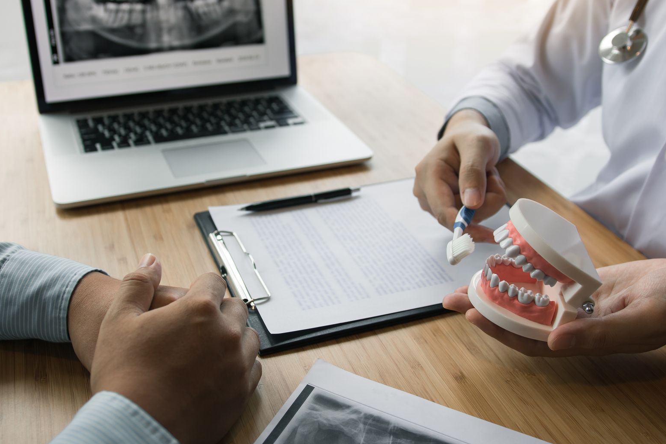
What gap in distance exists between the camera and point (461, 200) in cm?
85

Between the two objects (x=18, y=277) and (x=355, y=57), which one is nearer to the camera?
(x=18, y=277)

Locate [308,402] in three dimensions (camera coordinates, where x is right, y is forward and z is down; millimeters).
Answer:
(-24, 586, 177)

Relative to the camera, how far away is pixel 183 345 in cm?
54

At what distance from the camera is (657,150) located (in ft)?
3.09

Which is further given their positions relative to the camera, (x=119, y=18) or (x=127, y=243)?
(x=119, y=18)

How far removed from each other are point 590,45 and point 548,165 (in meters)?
1.14

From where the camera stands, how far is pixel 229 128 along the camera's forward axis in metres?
1.11

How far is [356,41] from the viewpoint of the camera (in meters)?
2.16

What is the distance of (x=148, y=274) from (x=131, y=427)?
0.18 m

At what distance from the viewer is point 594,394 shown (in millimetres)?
623

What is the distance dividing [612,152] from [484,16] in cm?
157

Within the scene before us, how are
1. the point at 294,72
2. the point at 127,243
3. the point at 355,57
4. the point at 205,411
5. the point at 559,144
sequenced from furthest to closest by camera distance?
1. the point at 559,144
2. the point at 355,57
3. the point at 294,72
4. the point at 127,243
5. the point at 205,411

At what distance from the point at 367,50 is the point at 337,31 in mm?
180

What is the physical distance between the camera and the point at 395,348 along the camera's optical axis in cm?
67

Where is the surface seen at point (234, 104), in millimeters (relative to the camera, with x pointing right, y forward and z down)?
(-197, 1185, -236)

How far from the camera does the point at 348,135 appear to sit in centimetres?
110

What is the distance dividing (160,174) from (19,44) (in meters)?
1.42

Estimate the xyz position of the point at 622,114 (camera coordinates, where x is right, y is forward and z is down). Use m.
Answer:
(0.48, 0.99, -0.18)

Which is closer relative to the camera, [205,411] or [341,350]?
[205,411]

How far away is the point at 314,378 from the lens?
0.61 meters

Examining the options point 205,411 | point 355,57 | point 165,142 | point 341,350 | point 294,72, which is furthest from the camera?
point 355,57

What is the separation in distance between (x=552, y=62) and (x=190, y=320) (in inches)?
34.3
